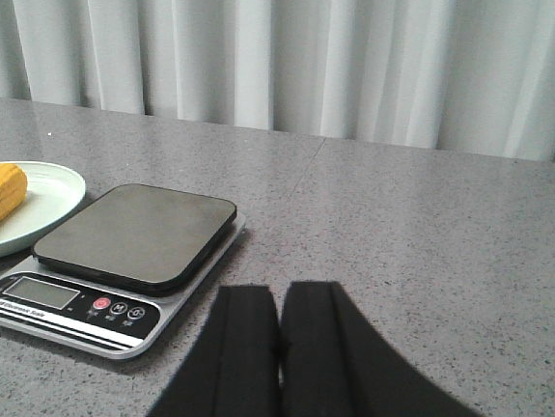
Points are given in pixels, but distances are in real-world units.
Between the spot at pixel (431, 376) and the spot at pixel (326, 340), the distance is 27.3 cm.
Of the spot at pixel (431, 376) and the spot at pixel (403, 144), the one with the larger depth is the spot at pixel (403, 144).
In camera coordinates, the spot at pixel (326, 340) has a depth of 9.0 cm.
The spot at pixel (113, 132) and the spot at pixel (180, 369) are 71.0 cm apart.
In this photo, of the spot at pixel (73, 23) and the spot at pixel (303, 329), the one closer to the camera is the spot at pixel (303, 329).
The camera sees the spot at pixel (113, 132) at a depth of 73.2 cm.
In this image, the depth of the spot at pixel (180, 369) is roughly 7.9 cm.
